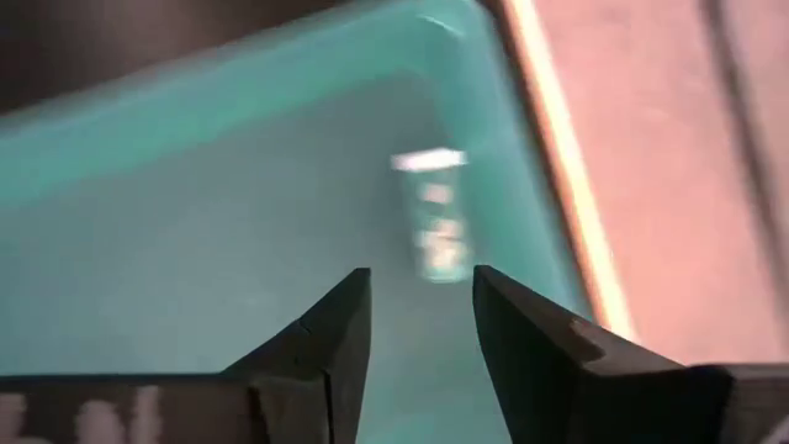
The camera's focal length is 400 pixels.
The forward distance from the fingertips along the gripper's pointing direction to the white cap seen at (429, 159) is 4.1 in.
